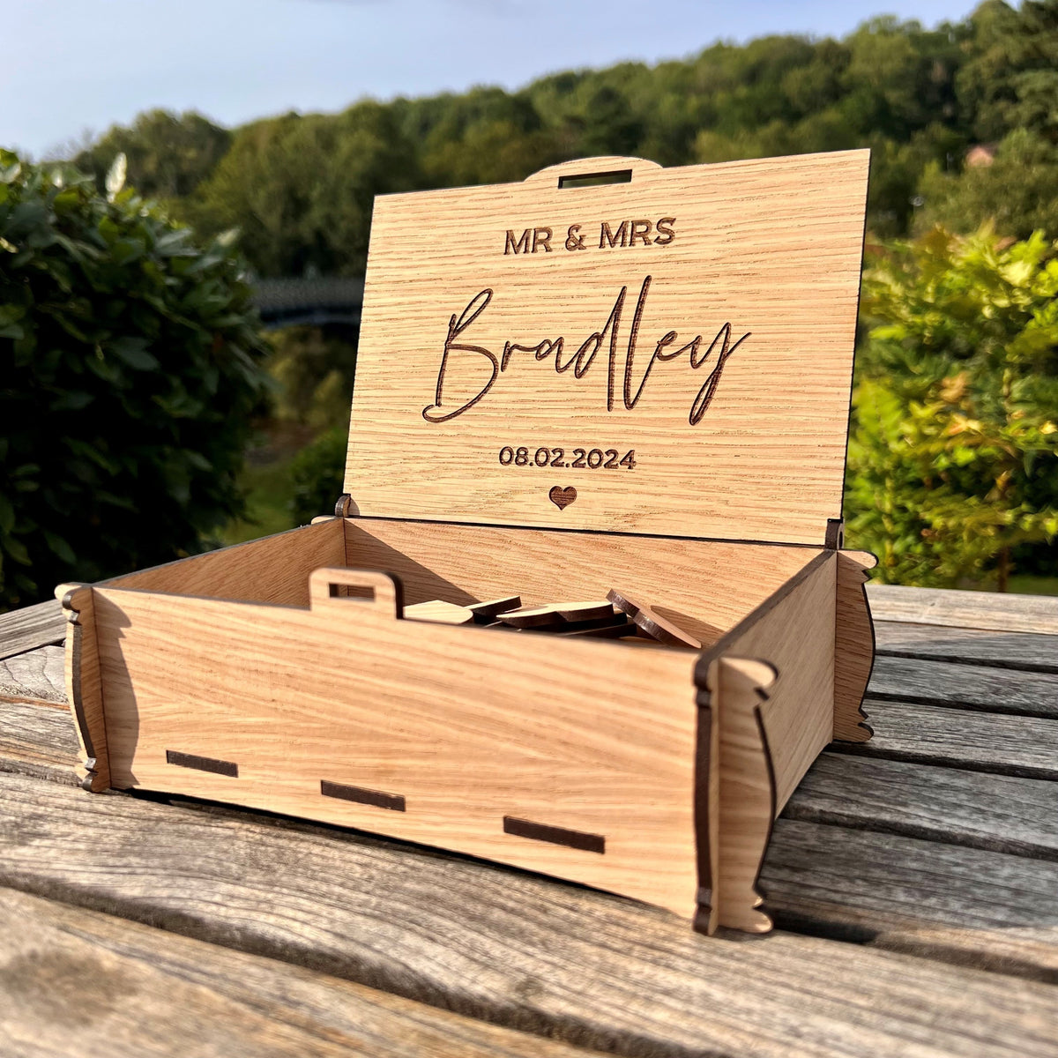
farther object (the box lid near (615, 349) | the point at (311, 765)): the box lid near (615, 349)
the wooden token near (652, 621) ↔ the point at (188, 688) distance: 6.9 in
range to the wooden token near (652, 621): 21.9 in
range the point at (311, 765) to the box lid near (615, 349): 9.0 in
distance the point at (420, 527) to the point at (629, 511): 3.9 in
the point at (629, 511) z distance from camera: 23.8 in
camera depth of the point at (188, 688): 19.9 in
